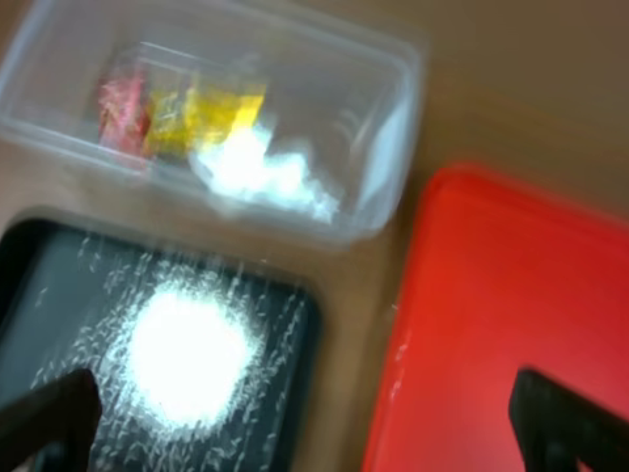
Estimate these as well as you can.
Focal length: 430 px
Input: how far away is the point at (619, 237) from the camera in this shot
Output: About 48.3 centimeters.
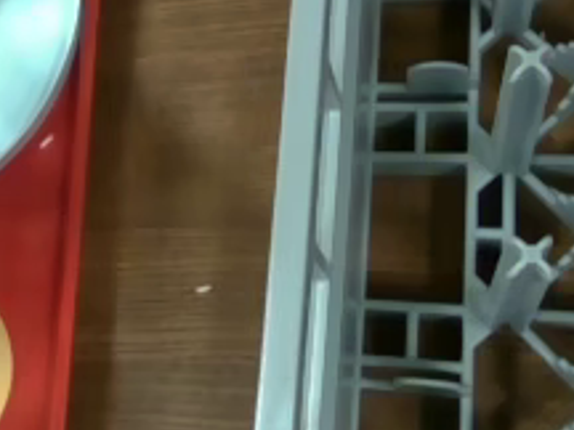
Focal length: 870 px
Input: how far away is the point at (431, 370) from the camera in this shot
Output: About 29.5 centimeters.
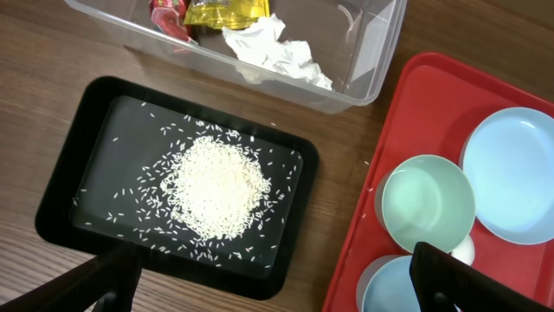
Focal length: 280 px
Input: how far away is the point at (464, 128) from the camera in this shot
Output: About 39.2 centimeters.
